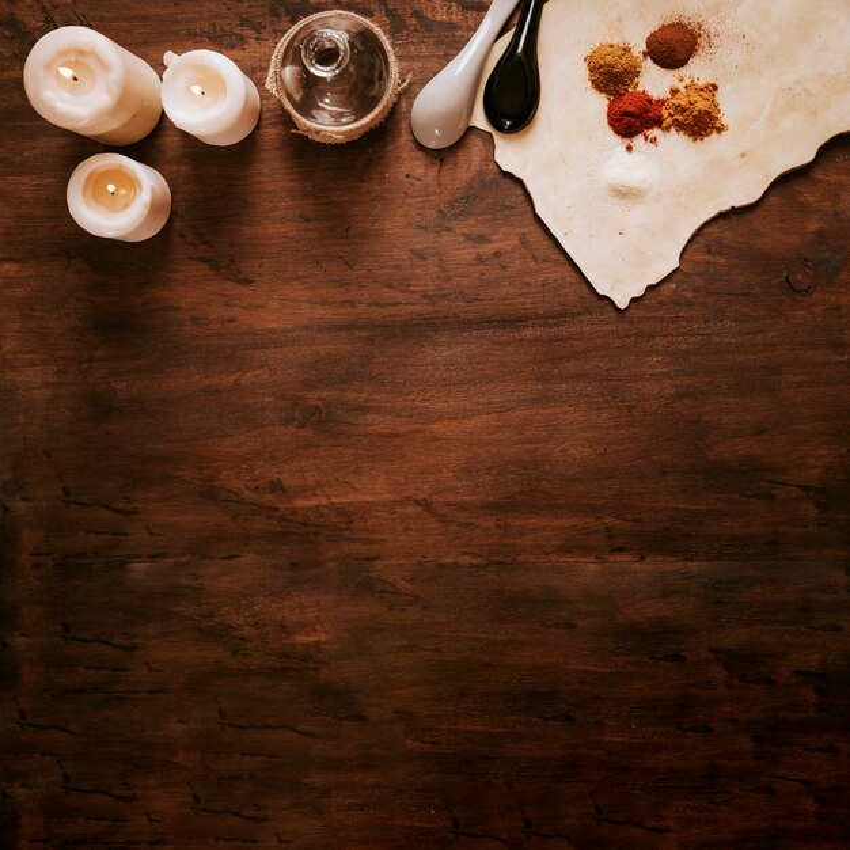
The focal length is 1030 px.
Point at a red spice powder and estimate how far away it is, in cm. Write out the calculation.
Location: (634, 113)
Endpoints: (608, 120), (663, 106)
Size in pixels = √((663 - 608)² + (120 - 106)²) = 57 px
True size ≈ 4.1 cm
Distance = focal length · true size / size in pixels = 1030 · 4.1 / 57 = 74.1 cm
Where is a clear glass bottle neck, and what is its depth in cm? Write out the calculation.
Location: (326, 53)
Endpoints: (308, 72), (344, 33)
Size in pixels = √((344 - 308)² + (72 - 33)²) = 53 px
True size ≈ 3.7 cm
Distance = focal length · true size / size in pixels = 1030 · 3.7 / 53 = 71.9 cm
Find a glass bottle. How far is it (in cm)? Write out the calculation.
Location: (334, 71)
Endpoints: (329, 12), (340, 126)
Size in pixels = √((340 - 329)² + (126 - 12)²) = 115 px
True size ≈ 8.1 cm
Distance = focal length · true size / size in pixels = 1030 · 8.1 / 115 = 72.5 cm
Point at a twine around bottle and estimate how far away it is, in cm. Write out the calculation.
Location: (323, 128)
Endpoints: (273, 53), (389, 113)
Size in pixels = √((389 - 273)² + (113 - 53)²) = 131 px
True size ≈ 9.3 cm
Distance = focal length · true size / size in pixels = 1030 · 9.3 / 131 = 73.1 cm
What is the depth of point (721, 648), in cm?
77.2
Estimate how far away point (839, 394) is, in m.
0.77
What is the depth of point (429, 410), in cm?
77.3
